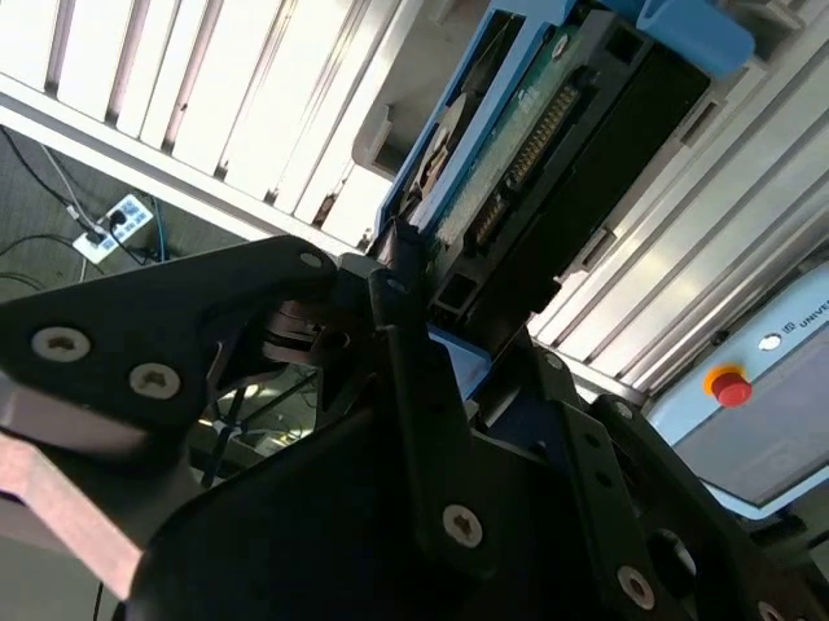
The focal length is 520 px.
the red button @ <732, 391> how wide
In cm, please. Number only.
3.0

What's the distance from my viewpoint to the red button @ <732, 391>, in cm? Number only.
43.7

